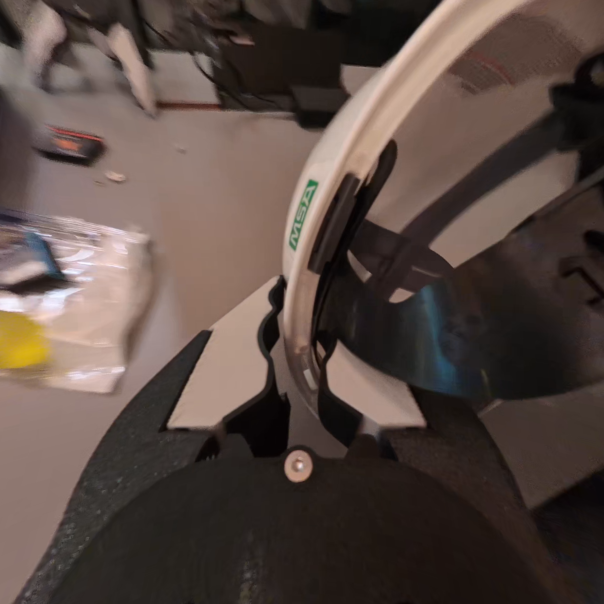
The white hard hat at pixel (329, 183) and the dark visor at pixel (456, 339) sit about 58 millimetres from each other.
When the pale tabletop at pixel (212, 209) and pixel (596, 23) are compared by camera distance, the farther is the pale tabletop at pixel (212, 209).
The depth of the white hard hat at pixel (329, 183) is 80 millimetres.
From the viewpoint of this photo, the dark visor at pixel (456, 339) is 64 millimetres away.
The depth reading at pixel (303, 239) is 88 millimetres.
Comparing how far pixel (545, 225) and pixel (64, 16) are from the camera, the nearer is pixel (545, 225).
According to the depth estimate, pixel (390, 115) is 74 millimetres from the camera.
